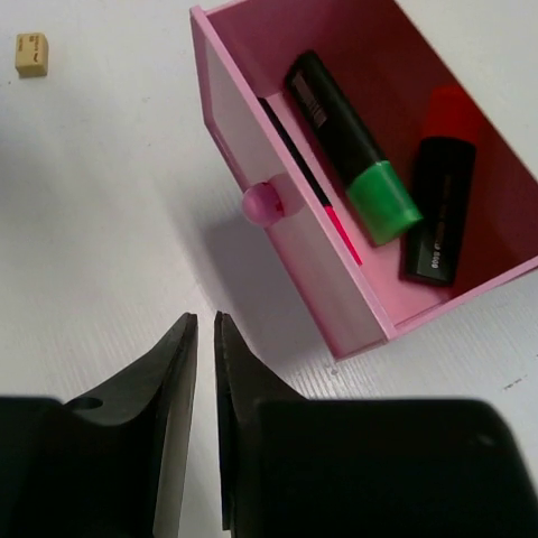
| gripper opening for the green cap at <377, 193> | 1 inch |
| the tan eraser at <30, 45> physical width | 1 inch |
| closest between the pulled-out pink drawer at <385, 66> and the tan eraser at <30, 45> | The pulled-out pink drawer |
